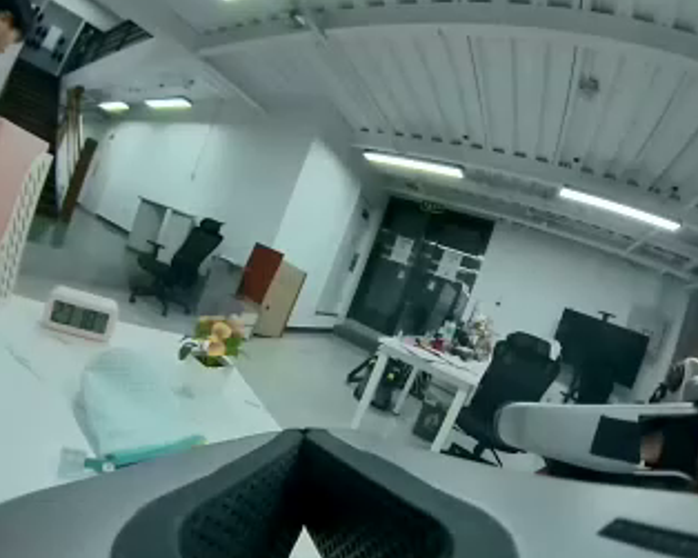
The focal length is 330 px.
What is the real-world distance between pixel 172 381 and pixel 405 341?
1764 mm

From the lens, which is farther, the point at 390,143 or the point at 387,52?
the point at 390,143

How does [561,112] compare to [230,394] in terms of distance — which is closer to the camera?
[230,394]

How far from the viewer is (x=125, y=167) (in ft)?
14.651

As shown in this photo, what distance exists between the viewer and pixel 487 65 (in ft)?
7.204

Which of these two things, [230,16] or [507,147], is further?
[507,147]

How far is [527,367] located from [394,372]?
3.960 ft

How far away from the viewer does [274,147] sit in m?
3.721

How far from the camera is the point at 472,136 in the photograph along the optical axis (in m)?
3.309

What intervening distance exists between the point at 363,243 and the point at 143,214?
318.3cm

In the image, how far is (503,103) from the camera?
2577 mm

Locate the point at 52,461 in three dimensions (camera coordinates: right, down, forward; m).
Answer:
(-0.296, 0.195, 0.240)

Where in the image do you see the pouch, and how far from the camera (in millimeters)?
(141, 405), 384 millimeters

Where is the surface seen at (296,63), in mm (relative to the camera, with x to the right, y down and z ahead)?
(-463, -2127, 2903)

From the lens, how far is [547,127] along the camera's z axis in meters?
2.642

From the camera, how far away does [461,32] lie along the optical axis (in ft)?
5.719

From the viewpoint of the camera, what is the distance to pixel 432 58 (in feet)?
7.707

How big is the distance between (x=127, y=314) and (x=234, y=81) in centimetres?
302.1
